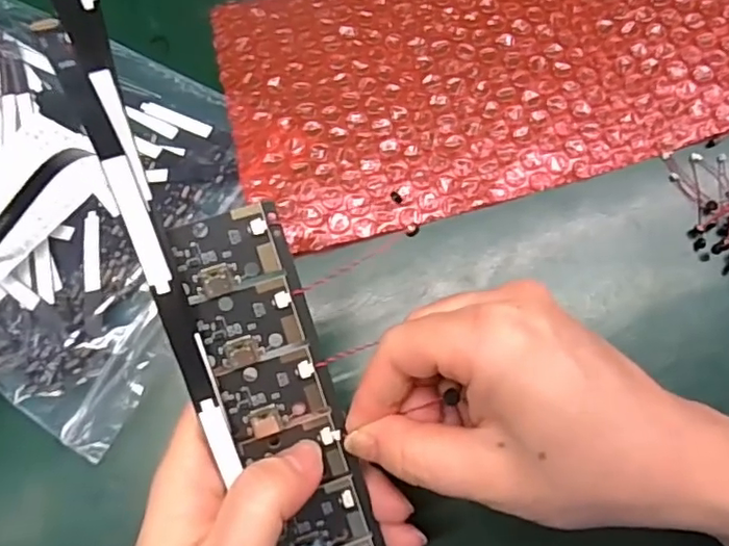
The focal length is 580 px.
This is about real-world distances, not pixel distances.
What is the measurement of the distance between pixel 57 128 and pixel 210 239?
0.528ft

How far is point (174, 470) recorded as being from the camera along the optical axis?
0.17m

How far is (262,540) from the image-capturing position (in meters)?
0.16

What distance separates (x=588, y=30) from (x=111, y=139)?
0.23 metres

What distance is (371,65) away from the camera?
272 mm

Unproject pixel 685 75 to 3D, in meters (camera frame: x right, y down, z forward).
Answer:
(0.153, -0.094, 0.257)

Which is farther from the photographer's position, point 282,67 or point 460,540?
point 282,67

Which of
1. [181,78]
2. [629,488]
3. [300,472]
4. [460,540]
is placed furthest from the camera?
[181,78]

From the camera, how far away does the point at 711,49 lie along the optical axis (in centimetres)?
25.8

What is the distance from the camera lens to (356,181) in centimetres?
25.6

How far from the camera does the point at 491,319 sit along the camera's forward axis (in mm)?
148

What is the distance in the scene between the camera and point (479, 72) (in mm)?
267

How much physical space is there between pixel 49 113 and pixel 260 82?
10.2 cm

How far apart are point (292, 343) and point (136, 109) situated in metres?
0.17

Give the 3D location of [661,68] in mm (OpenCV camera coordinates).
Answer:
(143, -98, 259)

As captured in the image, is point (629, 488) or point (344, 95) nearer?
point (629, 488)

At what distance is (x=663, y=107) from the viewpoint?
255 millimetres

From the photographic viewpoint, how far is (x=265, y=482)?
16.3 cm

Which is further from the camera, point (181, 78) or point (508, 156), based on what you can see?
point (181, 78)

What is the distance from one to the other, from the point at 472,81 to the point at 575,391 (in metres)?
0.17

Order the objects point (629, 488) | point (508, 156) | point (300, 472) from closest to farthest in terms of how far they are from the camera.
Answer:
point (629, 488), point (300, 472), point (508, 156)

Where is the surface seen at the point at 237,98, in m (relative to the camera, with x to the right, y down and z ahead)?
(-0.059, -0.082, 0.270)

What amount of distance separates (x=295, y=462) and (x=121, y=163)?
95 mm
